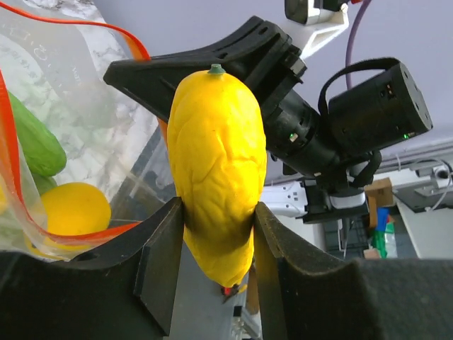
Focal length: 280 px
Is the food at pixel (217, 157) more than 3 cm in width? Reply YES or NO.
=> YES
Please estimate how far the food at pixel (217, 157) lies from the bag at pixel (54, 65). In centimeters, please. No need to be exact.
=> Looks like 45 cm.
